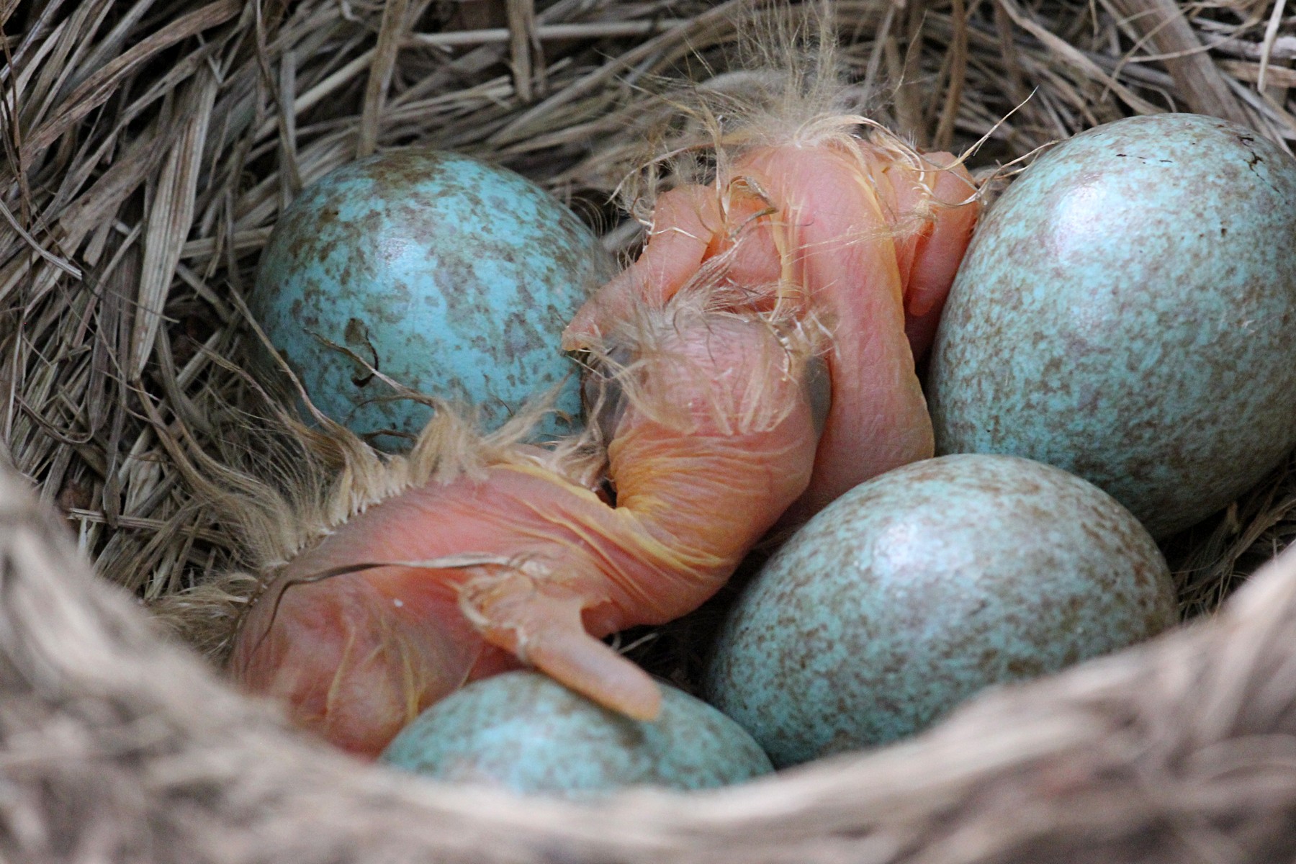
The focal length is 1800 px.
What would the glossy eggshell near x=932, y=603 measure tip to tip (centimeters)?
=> I'd guess 2.8 centimeters.
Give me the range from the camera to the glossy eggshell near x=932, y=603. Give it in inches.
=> Roughly 4.2 inches from the viewpoint.
